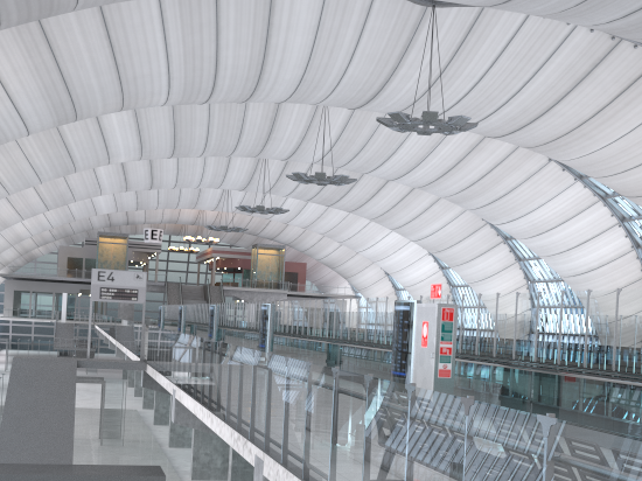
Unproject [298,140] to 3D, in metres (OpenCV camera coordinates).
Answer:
(-1.36, -6.08, 64.39)

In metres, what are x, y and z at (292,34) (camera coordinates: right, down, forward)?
(-1.13, -8.34, 43.03)

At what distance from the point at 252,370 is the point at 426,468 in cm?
622

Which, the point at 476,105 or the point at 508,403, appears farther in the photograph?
the point at 476,105

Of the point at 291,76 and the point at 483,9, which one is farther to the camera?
the point at 291,76

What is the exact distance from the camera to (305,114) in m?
61.7

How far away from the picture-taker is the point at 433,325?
16.2 meters

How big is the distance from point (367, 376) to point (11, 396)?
20631mm

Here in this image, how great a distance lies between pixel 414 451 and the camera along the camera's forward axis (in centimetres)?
619

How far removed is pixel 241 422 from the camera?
12.6 m

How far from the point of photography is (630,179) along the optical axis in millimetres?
52035

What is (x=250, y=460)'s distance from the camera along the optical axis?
11.8 metres

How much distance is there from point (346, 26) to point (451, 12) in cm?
429

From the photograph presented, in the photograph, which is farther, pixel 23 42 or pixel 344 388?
pixel 23 42

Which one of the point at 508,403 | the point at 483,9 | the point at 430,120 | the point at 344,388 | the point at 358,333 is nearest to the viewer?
the point at 344,388

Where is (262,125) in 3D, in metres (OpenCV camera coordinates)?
(-3.46, -6.77, 62.48)

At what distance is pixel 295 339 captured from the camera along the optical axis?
32468 millimetres

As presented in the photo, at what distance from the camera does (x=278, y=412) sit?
10363mm

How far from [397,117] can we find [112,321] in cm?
2313

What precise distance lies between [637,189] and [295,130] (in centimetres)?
2093

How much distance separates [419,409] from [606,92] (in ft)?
140

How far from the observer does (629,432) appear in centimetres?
1261

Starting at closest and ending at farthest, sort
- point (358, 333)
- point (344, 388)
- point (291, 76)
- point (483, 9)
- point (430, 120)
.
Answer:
point (344, 388) < point (358, 333) < point (430, 120) < point (483, 9) < point (291, 76)
